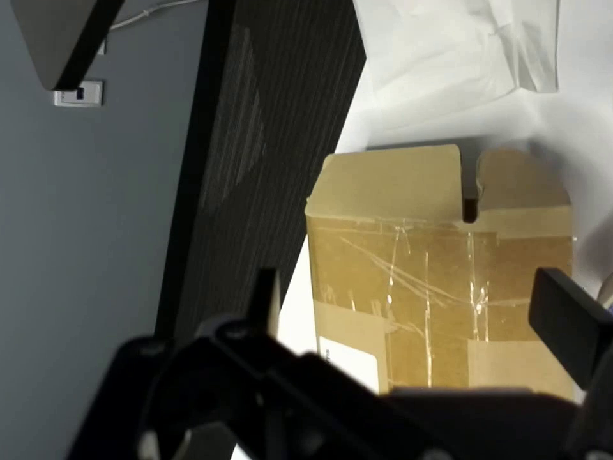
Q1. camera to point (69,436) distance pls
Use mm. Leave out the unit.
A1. 1838

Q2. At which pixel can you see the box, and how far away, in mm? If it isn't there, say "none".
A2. (440,275), 213 mm

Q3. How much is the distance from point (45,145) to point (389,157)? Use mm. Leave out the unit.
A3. 1236

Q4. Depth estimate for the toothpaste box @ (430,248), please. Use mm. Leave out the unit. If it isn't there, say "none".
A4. none

